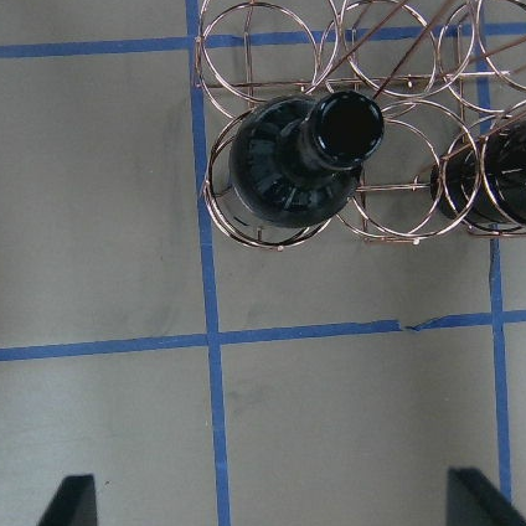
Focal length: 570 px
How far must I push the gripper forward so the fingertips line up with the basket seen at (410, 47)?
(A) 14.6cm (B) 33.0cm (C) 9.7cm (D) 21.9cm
B
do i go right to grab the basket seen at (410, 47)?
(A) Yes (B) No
A
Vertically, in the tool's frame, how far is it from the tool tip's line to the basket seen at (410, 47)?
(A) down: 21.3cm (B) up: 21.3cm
B
